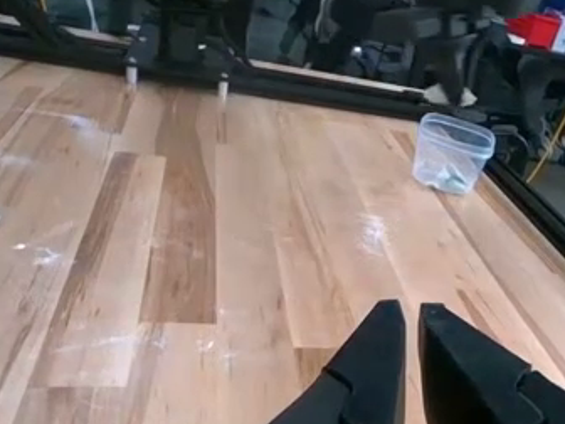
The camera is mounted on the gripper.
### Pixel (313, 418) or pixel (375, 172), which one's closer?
pixel (313, 418)

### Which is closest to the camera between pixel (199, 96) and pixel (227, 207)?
pixel (227, 207)

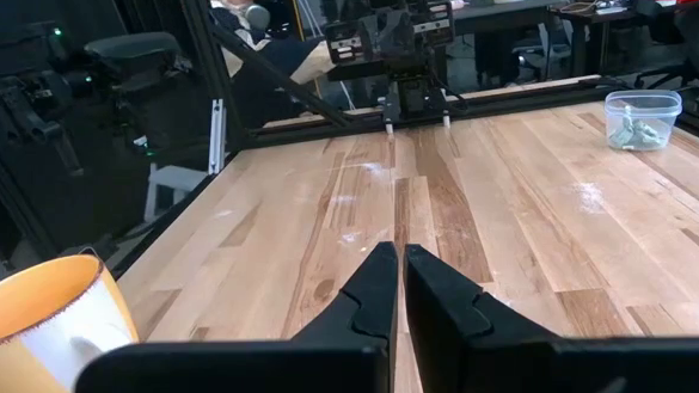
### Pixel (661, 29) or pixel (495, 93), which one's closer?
pixel (495, 93)

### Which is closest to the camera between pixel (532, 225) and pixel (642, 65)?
pixel (532, 225)

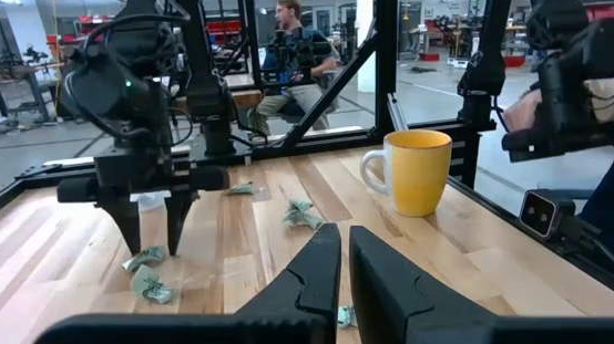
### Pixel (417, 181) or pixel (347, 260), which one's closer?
pixel (347, 260)

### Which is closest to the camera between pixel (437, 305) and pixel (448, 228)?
pixel (437, 305)

